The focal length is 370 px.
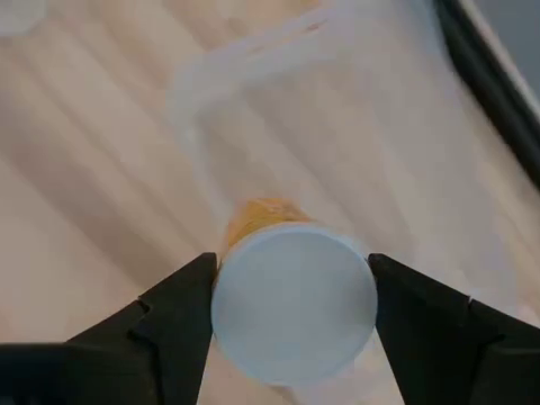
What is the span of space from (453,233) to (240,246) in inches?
9.75

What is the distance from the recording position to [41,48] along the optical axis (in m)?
0.224

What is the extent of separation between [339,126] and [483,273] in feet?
0.554

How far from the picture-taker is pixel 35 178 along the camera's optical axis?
0.762 feet

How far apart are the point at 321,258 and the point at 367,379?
9.56 inches

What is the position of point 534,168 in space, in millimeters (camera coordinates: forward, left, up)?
(282, -203, 26)

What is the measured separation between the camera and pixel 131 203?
0.244m

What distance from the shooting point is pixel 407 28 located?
26.5cm

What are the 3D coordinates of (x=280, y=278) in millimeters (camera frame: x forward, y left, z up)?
(92, -3, -19)

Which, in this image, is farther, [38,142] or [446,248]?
[446,248]

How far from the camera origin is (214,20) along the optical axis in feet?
0.789

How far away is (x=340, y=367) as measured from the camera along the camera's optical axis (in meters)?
0.098

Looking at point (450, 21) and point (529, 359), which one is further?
point (450, 21)

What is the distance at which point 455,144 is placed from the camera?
0.278 meters

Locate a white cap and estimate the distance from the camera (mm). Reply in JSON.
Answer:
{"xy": [293, 297], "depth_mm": 94}

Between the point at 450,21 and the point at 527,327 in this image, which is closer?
the point at 527,327

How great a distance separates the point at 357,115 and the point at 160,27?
0.146 meters

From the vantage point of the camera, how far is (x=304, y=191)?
0.860 feet
